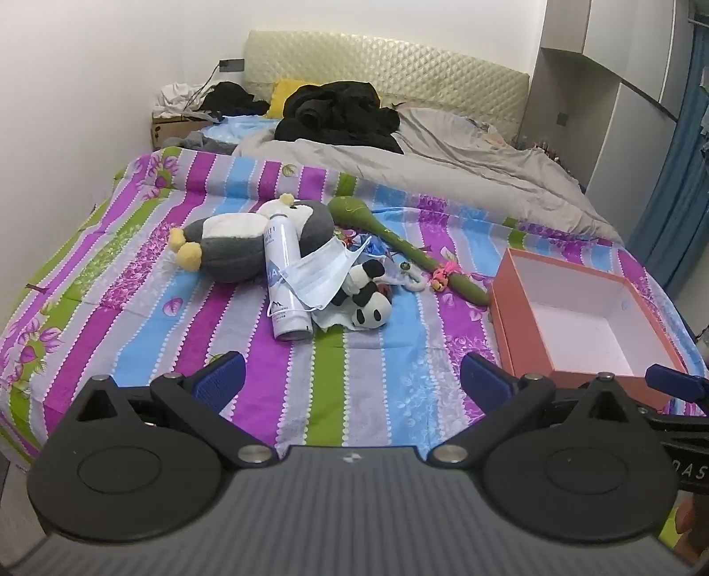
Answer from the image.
Say which is more distant from the camera: the spot at (160, 92) or the spot at (280, 395).
a) the spot at (160, 92) b) the spot at (280, 395)
Answer: a
How much is the distance from the spot at (160, 92) to the spot at (178, 30)?
a) 253 millimeters b) 451 millimeters
Answer: b
What distance is the spot at (151, 233) from the camera at?
a) 368 millimeters b) 1243 millimeters c) 676 millimeters
Answer: c
Say the depth of the spot at (178, 30).
a) 1398 millimeters b) 2757 millimeters c) 709 millimeters
Answer: a
